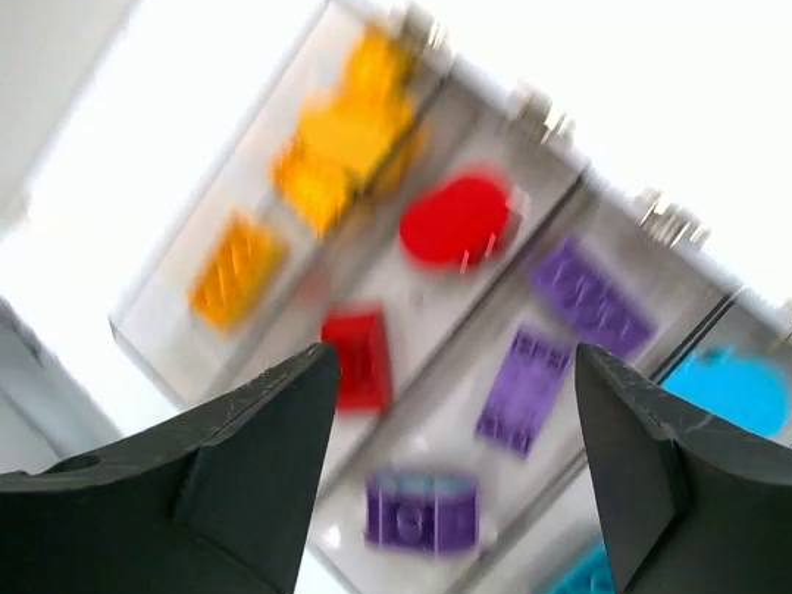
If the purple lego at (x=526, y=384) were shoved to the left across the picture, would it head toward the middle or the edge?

the middle

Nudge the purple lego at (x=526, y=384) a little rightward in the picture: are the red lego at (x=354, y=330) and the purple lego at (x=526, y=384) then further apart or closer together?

further apart

